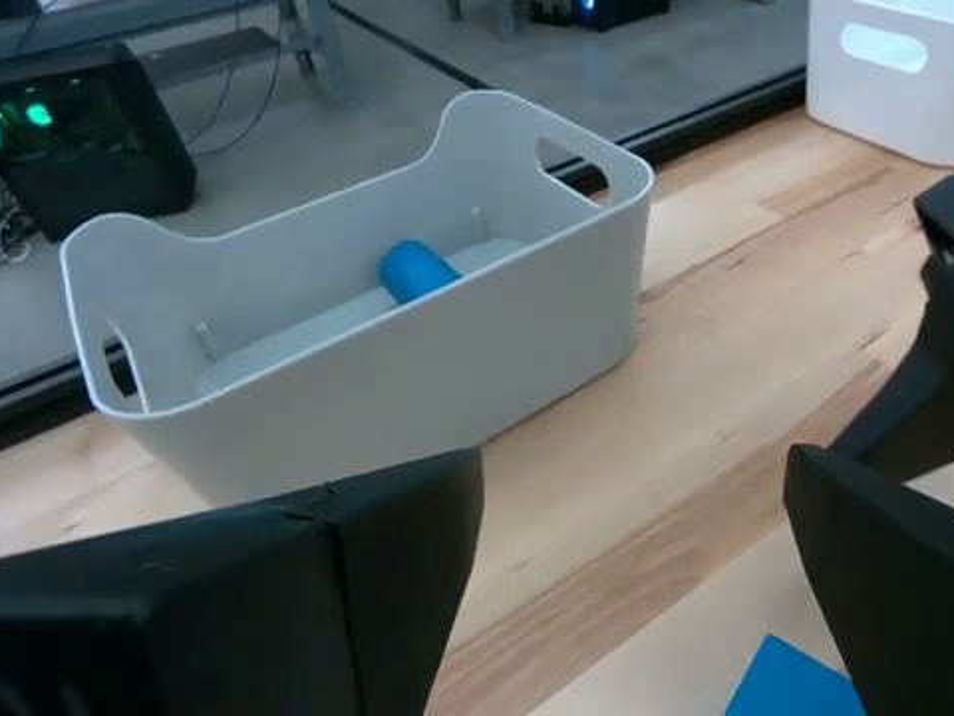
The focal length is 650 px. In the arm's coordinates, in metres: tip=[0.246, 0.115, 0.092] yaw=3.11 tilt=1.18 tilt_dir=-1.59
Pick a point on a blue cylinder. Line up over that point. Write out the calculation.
Blue cylinder: at (414, 269)
Where the gripper would land: (625, 713)
Error right in the image ≈ -0.090 m
Error up in the image ≈ 0.195 m
Image right, in the arm's axes = (cos(yaw), sin(yaw)) = (cos(3.11), sin(3.11)) = (-1.000, 0.032)
Image up, in the arm's axes = (-sin(yaw), cos(yaw)) = (-0.032, -1.000)
Move = error right * image right + error up * image up = -0.090 * (-1.000, 0.032) + 0.195 * (-0.032, -1.000) = (0.084, -0.198) m
Goal = tip + move = (0.246, 0.115) + (0.084, -0.198) = (0.330, -0.083) m
Distance to move = sqrt(0.084^2 + (-0.198)^2) = 0.215 m
Lined up already (within 0.02 m)? 0.215 >= 0.02, so no
